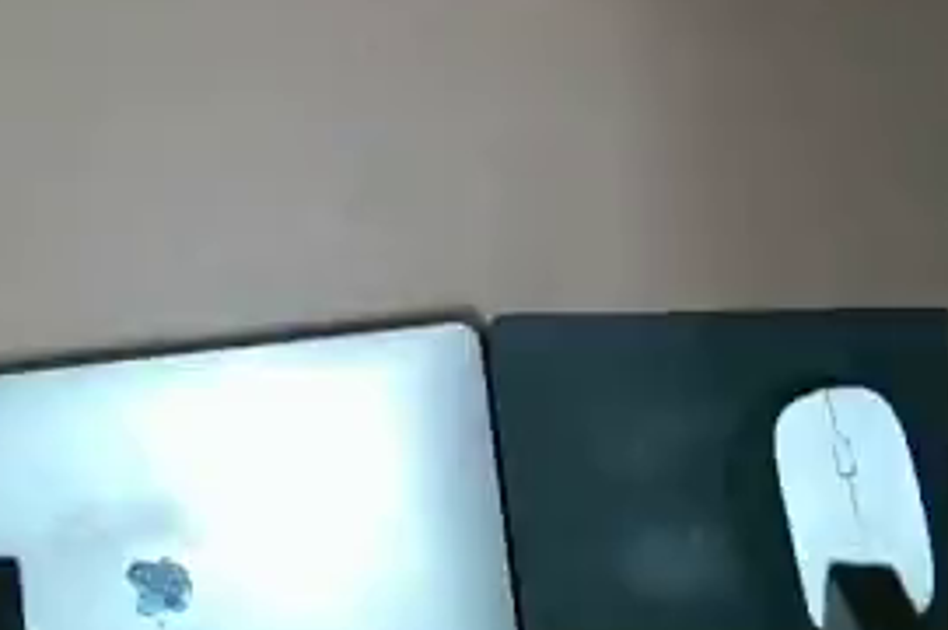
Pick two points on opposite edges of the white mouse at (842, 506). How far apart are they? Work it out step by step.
Real size ~ 5.7 cm
Edge pixels: (787, 519), (917, 491)
Apparent size = sqrt((917 - 787)**2 + (519 - 491)**2) = 133 px
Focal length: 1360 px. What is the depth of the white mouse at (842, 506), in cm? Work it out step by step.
Depth = focal length * real size / apparent size = 1360 * 5.7 / 133 = 58.3 cm
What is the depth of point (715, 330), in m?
0.593
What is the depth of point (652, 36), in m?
0.581
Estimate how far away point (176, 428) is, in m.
0.594
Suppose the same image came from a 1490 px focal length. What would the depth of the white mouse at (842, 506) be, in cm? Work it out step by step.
Depth = focal length * real size / apparent size = 1490 * 5.7 / 133 = 63.9 cm
